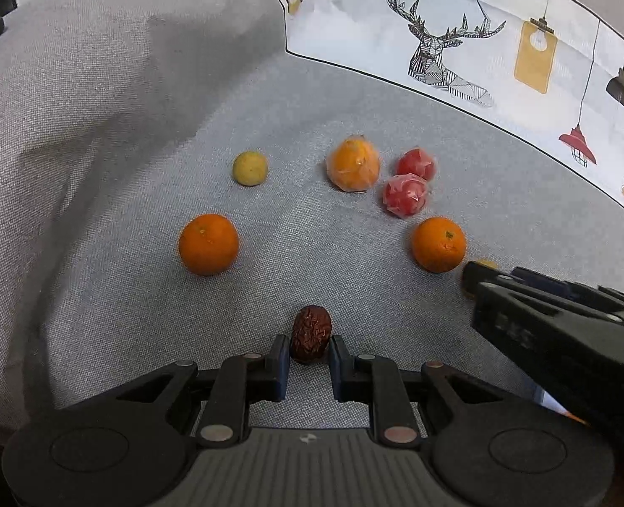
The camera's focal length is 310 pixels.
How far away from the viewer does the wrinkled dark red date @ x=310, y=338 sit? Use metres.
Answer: roughly 0.151 metres
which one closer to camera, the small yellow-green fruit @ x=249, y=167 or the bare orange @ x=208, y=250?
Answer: the bare orange
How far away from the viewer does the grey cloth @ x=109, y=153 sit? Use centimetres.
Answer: roughly 16.7 centimetres
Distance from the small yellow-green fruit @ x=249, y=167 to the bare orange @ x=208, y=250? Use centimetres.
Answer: roughly 7.6 centimetres
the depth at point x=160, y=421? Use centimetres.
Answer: roughly 5.8 centimetres
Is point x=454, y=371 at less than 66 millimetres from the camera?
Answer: no
